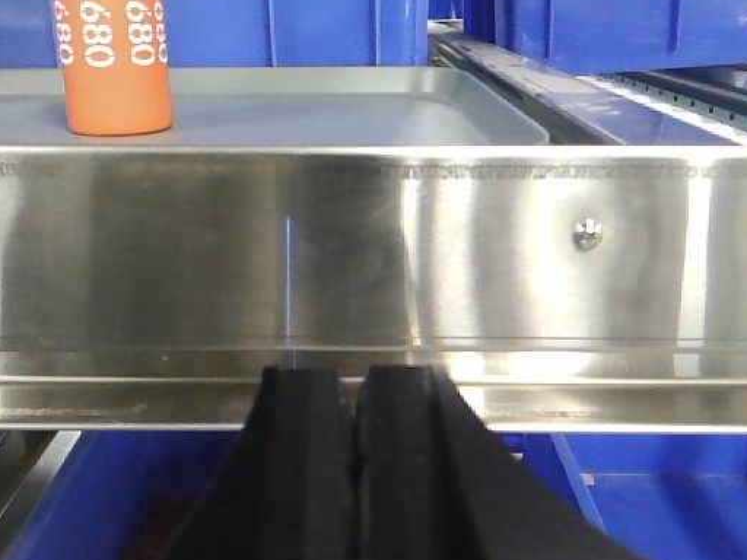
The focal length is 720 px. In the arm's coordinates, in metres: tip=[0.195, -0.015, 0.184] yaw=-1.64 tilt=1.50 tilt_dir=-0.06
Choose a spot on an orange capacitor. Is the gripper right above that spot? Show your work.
Orange capacitor: at (110, 35)
Where the gripper would land: (346, 398)
Gap right in the image ~ -0.096 m
Gap up in the image ~ 0.209 m
Image right, in the arm's axes = (cos(yaw), sin(yaw)) = (cos(-1.64), sin(-1.64)) = (-0.069, -0.998)
Image up, in the arm's axes = (-sin(yaw), cos(yaw)) = (0.998, -0.069)
Move = gap right * image right + gap up * image up = -0.096 * (-0.069, -0.998) + 0.209 * (0.998, -0.069) = (0.215, 0.081) m
New position = tip + move = (0.195, -0.015) + (0.215, 0.081) = (0.410, 0.066) m
Length of the move = sqrt(0.215**2 + 0.081**2) = 0.230 m
Lined up (within 0.02 m)? 0.230 >= 0.02, so no
